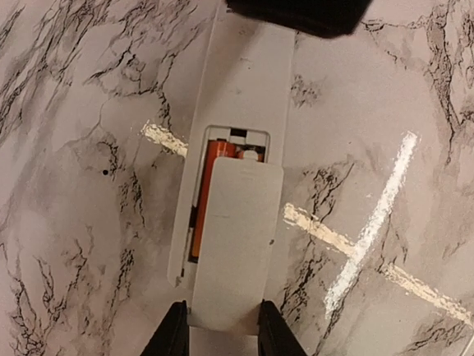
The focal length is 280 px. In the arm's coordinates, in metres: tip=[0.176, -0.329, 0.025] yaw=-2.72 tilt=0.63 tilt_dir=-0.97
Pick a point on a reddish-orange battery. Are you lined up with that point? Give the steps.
Reddish-orange battery: at (218, 148)
Where the gripper would land, going straight down: (223, 314)
Offset right in the picture ≈ 0.000 m
Offset up in the picture ≈ 0.060 m
Picture right, in the arm's axes = (cos(yaw), sin(yaw)) = (cos(-2.72), sin(-2.72)) = (-0.912, -0.409)
Picture up, in the arm's axes = (-sin(yaw), cos(yaw)) = (0.409, -0.912)
Move = offset right * picture right + offset up * picture up = 0.000 * (-0.912, -0.409) + 0.060 * (0.409, -0.912) = (0.025, -0.055) m
Goal = tip + move = (0.176, -0.329) + (0.025, -0.055) = (0.201, -0.384) m
Length of the move = sqrt(0.025^2 + (-0.055)^2) = 0.060 m
Lined up (within 0.02 m)? 0.060 >= 0.02, so no
